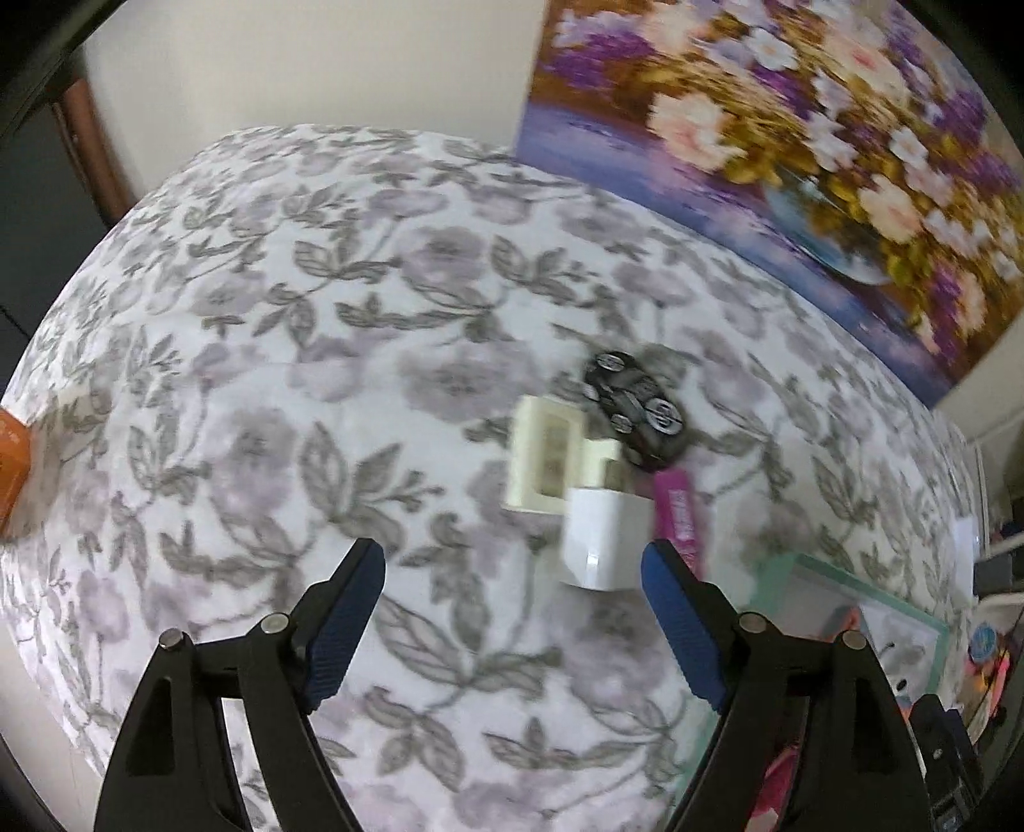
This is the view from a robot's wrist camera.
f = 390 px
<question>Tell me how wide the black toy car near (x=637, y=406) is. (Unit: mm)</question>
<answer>36 mm</answer>
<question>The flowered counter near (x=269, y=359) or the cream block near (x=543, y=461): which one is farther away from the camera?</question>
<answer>the flowered counter</answer>
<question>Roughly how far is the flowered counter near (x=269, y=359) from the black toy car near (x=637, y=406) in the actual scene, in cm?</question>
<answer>21.8 cm</answer>
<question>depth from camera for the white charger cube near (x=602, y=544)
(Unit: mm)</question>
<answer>152 mm</answer>
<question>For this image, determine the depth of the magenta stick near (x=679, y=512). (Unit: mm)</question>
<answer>190 mm</answer>
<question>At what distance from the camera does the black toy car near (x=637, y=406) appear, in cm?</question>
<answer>19.4 cm</answer>
